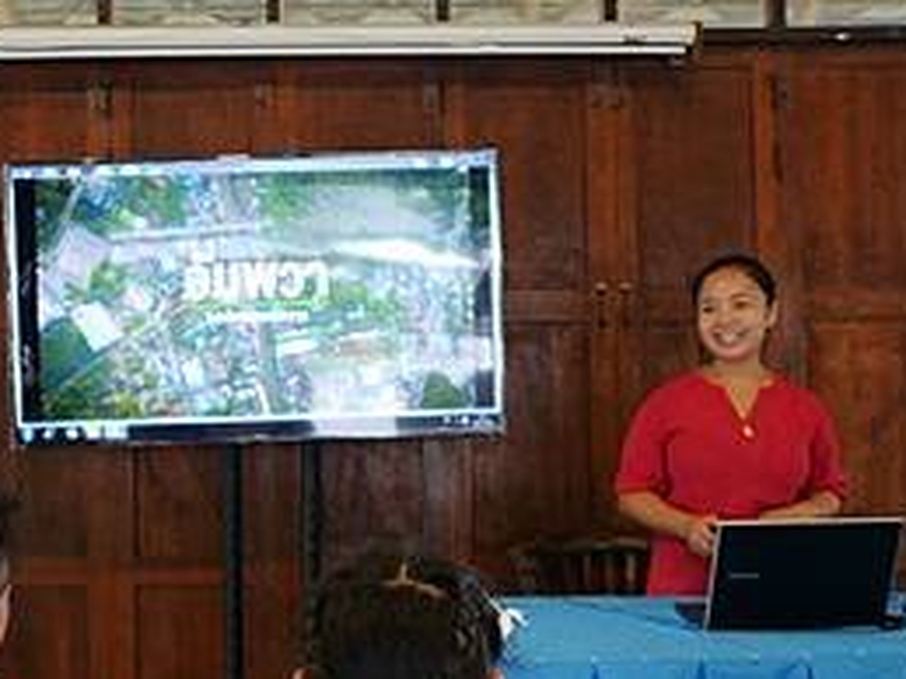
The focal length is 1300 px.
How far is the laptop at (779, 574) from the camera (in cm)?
212.1
